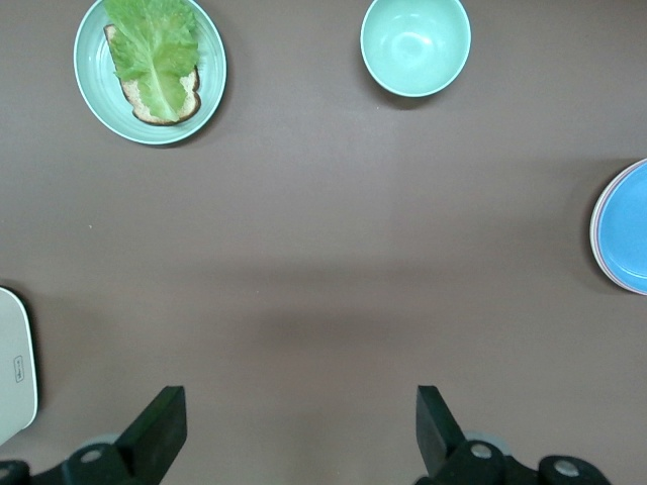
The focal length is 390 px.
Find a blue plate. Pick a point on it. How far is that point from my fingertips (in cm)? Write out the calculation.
Where the fingertips would meet: at (302, 395), depth ≈ 16.4 cm
Blue plate: at (622, 227), depth ≈ 55.1 cm
Forward = object depth - fingertip depth = 55.1 - 16.4 = 38.7 cm
Right of the fingertips ≈ 43.0 cm
Down from the fingertips ≈ -8.9 cm
Distance = √(forward² + right² + down²) = √(38.7² + 43.0² + (-8.9)²) = 58.5 cm
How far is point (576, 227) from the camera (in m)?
0.563
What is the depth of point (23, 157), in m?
0.554
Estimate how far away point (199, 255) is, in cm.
57.3
